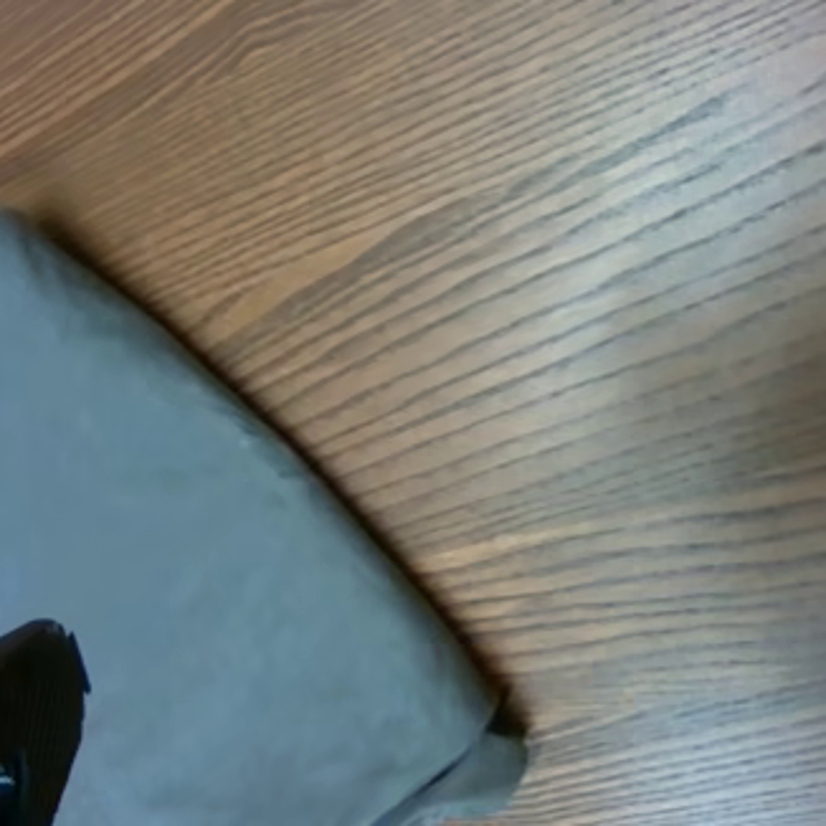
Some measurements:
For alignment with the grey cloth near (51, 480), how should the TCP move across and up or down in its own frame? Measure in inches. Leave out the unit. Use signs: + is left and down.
(6.9, 4.6)
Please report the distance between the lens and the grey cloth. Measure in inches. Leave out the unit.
13.6
